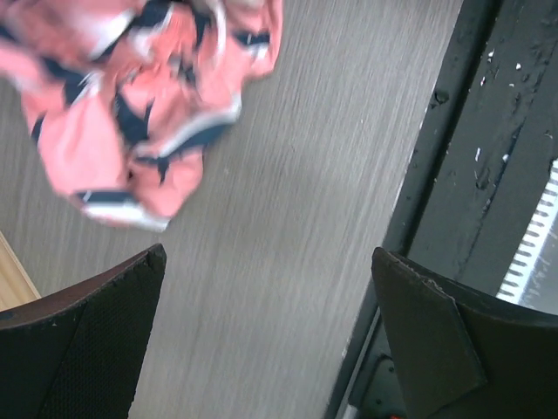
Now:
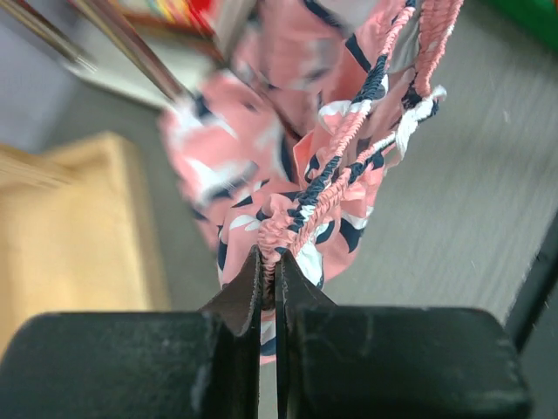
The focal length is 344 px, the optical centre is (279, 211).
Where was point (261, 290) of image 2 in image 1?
on the gripper
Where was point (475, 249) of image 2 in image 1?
[363, 102]
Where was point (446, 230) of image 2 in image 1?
[325, 84]
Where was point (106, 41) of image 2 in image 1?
out of view
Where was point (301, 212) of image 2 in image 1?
moved
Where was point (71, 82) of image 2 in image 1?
out of view
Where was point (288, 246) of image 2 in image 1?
moved
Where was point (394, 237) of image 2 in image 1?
[264, 108]
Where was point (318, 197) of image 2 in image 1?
moved
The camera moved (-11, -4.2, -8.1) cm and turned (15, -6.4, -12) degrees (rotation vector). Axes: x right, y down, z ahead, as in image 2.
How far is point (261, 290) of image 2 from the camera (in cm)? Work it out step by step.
In image 1: it moves with the camera, so can't triangulate
Estimated depth ≈ 9.5 cm
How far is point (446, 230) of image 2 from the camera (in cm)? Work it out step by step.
In image 1: (325, 84)
Lens distortion: small
With the camera's turn undone = (325, 84) rotated by (-15, 6.4, 12) degrees = (377, 193)
Shift in x = 377 - 446 = -69 px
Pixels from centre = 377 - 279 = 98 px
Depth = (focal length × move right - pixels from centre × move ahead) / shift = (344 × (-11) - 98 × (-8.1)) / (-69) = (-3784 - (-793.8)) / (-69) = -2990.2 / (-69) = 43.3 cm
